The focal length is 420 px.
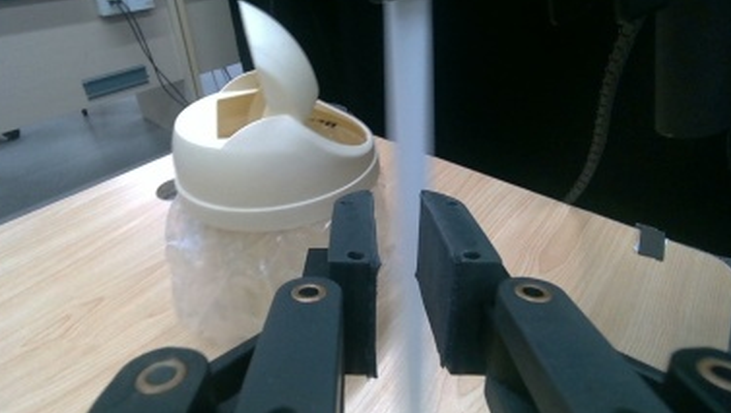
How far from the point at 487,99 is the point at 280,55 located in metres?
0.706

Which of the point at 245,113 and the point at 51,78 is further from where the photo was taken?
the point at 51,78

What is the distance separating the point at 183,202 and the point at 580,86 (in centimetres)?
71.8

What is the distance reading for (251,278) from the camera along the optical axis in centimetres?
25.0

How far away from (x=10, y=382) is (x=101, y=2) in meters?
1.298

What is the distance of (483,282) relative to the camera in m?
0.076

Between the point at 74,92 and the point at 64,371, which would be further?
the point at 74,92

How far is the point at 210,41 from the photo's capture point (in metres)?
1.535

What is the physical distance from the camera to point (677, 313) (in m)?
0.347

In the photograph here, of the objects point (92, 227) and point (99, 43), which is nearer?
point (92, 227)

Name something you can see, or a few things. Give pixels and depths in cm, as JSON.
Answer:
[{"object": "bin", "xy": [270, 165], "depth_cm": 22.1}, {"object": "strip", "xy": [410, 117], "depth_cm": 10.3}]

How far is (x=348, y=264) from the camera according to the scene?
0.076 m

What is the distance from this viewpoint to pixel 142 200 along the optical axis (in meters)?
0.466

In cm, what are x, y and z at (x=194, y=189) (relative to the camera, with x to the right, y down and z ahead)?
(-9.7, -1.0, 23.4)

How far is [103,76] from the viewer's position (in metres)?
1.316

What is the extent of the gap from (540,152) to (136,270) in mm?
742

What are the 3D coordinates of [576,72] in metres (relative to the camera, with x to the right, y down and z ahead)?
(0.362, -0.230, 0.731)

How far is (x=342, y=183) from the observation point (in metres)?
0.241
